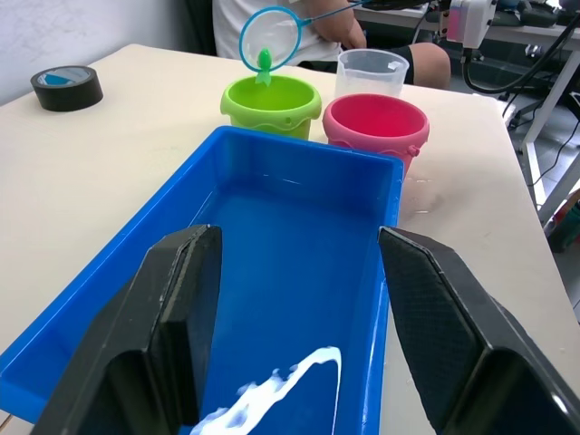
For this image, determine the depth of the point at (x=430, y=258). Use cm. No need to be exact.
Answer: 7
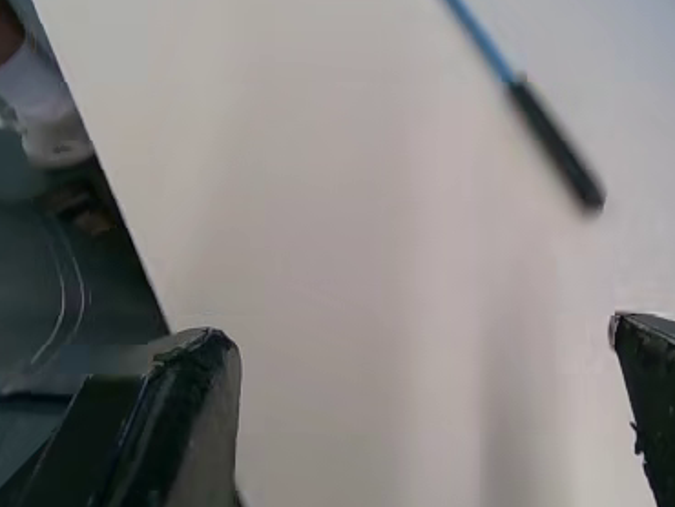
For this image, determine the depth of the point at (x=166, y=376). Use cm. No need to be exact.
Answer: 7
